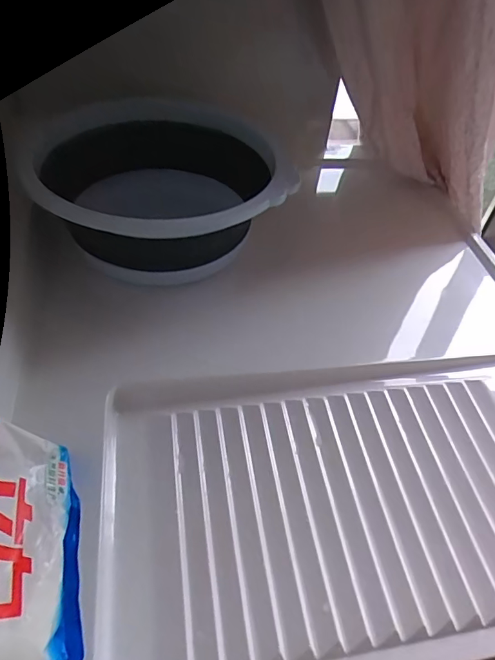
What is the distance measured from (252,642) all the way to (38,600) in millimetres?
150

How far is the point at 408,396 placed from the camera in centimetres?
48.5

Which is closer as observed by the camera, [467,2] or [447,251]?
[467,2]

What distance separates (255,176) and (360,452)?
368mm

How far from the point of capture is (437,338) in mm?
1760

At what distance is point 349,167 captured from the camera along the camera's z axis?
74.6cm

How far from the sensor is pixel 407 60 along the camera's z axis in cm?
60.5

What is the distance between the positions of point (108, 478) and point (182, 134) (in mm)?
430

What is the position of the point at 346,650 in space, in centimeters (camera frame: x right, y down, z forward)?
(7.0, 22.7, 33.7)

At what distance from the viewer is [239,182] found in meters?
0.634

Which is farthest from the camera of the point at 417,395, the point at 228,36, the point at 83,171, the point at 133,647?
the point at 228,36

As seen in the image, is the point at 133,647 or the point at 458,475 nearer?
the point at 133,647

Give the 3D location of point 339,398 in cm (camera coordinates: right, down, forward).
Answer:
(9.2, 6.9, 47.6)

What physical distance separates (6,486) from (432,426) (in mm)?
372

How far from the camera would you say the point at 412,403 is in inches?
18.90

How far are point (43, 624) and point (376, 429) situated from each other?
31.0cm

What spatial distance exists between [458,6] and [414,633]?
0.604 metres

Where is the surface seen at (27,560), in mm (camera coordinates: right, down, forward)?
(-141, 148, 304)

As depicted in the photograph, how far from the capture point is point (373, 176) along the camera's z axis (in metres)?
0.760

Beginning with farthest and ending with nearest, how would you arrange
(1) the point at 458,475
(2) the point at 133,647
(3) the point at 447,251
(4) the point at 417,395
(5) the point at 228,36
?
(5) the point at 228,36 → (3) the point at 447,251 → (4) the point at 417,395 → (1) the point at 458,475 → (2) the point at 133,647

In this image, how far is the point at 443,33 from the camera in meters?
0.565

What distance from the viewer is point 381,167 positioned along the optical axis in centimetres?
73.9

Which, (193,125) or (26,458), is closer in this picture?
(26,458)
